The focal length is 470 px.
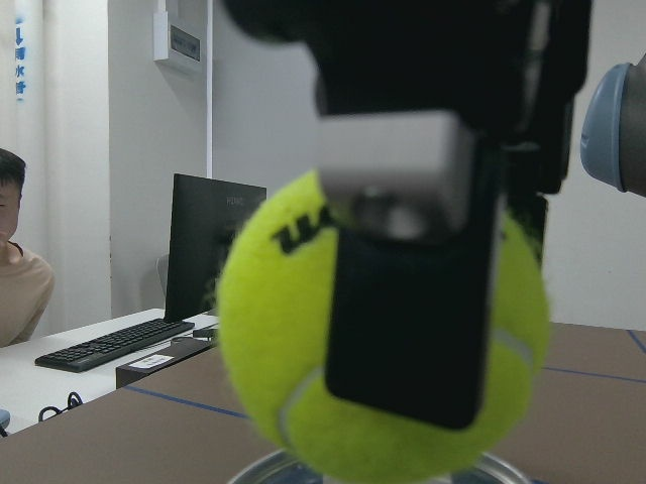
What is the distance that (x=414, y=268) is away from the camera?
0.213ft

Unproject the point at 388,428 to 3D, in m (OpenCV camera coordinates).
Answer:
(0.012, 0.033, 0.083)

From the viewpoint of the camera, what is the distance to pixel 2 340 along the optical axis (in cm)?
124.0

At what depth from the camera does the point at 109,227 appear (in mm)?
2199

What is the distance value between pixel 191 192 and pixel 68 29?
1728mm

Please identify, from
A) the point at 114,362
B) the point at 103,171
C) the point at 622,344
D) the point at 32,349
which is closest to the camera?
the point at 622,344

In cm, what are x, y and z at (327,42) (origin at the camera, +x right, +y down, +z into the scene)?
(0.1, -2.4, 5.6)

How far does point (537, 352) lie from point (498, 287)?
18mm

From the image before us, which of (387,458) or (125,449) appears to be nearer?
(387,458)

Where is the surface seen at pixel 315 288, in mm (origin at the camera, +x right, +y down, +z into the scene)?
(-1, 8, 82)

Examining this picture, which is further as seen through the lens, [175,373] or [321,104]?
[175,373]

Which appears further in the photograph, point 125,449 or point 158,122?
point 158,122

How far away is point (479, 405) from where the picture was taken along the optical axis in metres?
0.064

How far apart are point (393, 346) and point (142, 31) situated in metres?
2.666

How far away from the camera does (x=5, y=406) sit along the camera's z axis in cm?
87.6

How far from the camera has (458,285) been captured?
6.3 cm

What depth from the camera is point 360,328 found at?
0.228 feet

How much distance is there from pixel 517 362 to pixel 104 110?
7.911 feet

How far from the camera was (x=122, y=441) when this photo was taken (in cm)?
55.7

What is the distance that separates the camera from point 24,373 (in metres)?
1.049

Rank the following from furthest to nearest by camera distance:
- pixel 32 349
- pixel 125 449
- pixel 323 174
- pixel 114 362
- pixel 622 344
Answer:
pixel 32 349 → pixel 114 362 → pixel 622 344 → pixel 125 449 → pixel 323 174

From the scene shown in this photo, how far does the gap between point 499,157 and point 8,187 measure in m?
1.222
